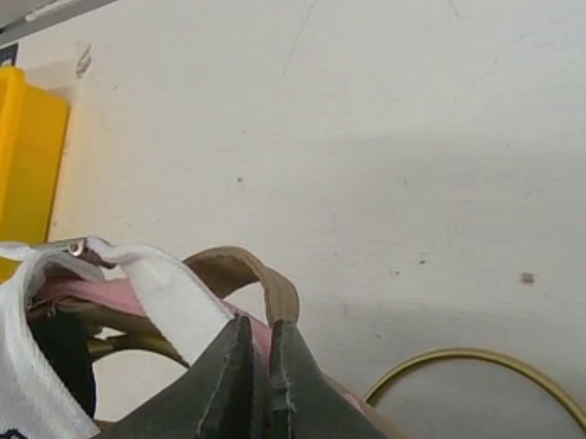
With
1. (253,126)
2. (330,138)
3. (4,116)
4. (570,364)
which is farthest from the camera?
(4,116)

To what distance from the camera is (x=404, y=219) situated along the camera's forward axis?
34.7cm

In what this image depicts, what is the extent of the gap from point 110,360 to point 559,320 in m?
0.348

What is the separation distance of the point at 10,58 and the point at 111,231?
0.332 meters

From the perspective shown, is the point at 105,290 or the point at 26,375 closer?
the point at 26,375

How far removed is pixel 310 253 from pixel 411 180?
0.249 feet

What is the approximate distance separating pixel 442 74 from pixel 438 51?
0.046 ft

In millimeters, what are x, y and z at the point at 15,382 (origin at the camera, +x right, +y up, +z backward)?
(-71, -42, -166)

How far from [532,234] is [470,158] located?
51 mm

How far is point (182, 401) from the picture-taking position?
9.5cm

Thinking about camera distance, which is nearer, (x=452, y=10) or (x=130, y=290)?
(x=130, y=290)

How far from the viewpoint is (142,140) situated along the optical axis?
0.531m

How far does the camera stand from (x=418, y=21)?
366 mm

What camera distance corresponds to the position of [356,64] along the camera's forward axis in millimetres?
391

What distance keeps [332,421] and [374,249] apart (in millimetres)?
272

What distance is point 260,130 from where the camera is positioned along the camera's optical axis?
0.437 metres

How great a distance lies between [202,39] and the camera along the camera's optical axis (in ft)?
1.638

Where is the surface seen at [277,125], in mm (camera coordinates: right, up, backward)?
(-10, 60, -426)

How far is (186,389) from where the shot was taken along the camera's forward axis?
0.327 ft

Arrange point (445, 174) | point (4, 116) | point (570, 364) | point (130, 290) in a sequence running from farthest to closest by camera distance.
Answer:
point (4, 116), point (445, 174), point (570, 364), point (130, 290)

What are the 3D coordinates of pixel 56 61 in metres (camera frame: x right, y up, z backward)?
(-0.234, 0.156, -0.661)

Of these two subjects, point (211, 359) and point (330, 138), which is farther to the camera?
point (330, 138)

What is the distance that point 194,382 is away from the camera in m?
0.103
